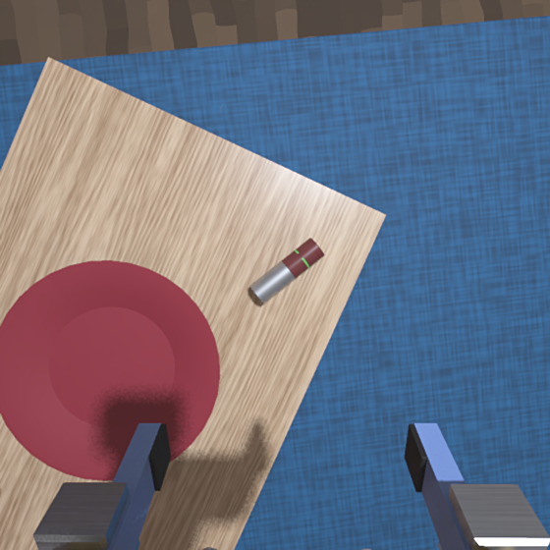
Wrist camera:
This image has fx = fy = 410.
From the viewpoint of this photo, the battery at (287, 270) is 35.6 cm away.
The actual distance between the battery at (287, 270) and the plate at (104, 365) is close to 18.7 cm.
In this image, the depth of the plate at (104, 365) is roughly 36.9 cm.
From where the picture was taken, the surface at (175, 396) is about 37.2 cm away.
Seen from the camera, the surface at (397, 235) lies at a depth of 38.2 cm.
